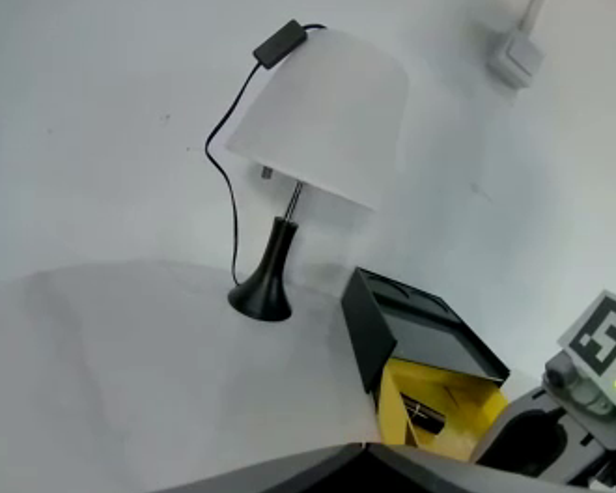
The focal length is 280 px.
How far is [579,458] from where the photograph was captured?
0.318 ft

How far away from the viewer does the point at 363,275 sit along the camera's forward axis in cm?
48.8

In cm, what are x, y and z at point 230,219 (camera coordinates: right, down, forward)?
(-13.9, -5.0, 51.8)

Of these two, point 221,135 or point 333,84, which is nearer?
point 333,84

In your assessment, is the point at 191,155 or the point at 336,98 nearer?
the point at 336,98

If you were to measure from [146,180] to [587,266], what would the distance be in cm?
107.8

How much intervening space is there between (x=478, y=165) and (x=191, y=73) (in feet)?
1.80

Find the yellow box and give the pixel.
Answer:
(437, 402)

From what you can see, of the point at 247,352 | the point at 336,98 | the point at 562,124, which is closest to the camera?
the point at 336,98

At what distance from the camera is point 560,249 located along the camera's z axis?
0.55 metres

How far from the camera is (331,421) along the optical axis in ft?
0.81

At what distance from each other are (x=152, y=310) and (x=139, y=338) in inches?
2.31

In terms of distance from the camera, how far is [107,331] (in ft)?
0.89

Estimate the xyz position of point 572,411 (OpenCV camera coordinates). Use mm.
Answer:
(195, 116, 128)

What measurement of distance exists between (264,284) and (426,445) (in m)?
0.30

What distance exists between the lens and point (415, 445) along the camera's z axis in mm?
181

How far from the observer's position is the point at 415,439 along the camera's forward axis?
0.603 feet

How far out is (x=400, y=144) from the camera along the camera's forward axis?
1.627 feet
